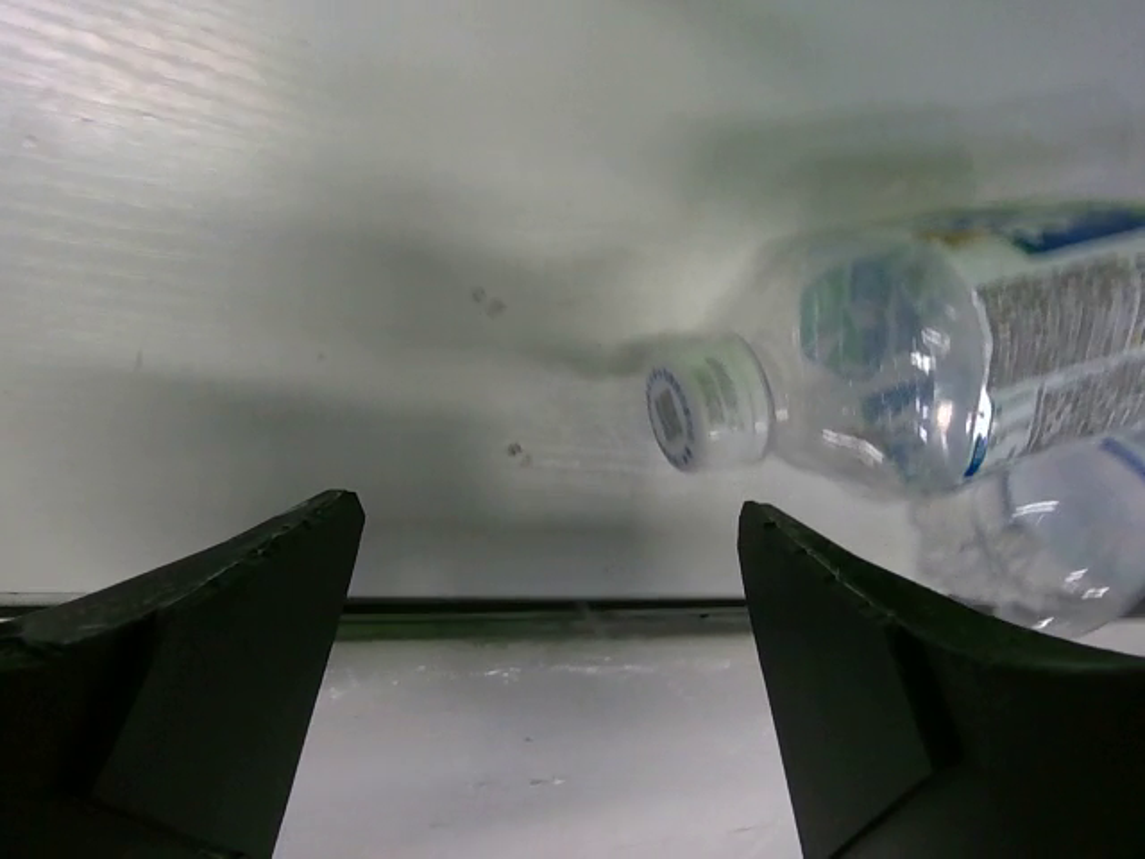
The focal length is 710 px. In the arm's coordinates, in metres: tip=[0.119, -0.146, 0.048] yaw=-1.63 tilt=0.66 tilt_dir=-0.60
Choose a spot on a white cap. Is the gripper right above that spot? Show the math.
White cap: at (707, 405)
Spot straight below the gripper: (490, 448)
Offset right in the picture ≈ 0.037 m
Offset up in the picture ≈ 0.021 m
Picture right, in the arm's axes = (cos(yaw), sin(yaw)) = (cos(-1.63), sin(-1.63)) = (-0.059, -0.998)
Picture up, in the arm's axes = (-sin(yaw), cos(yaw)) = (0.998, -0.059)
Move = offset right * picture right + offset up * picture up = 0.037 * (-0.059, -0.998) + 0.021 * (0.998, -0.059) = (0.019, -0.038) m
New position = tip + move = (0.119, -0.146) + (0.019, -0.038) = (0.138, -0.184) m
Length of the move = sqrt(0.019^2 + (-0.038)^2) = 0.042 m
Lined up (within 0.02 m)? 0.042 >= 0.02, so no
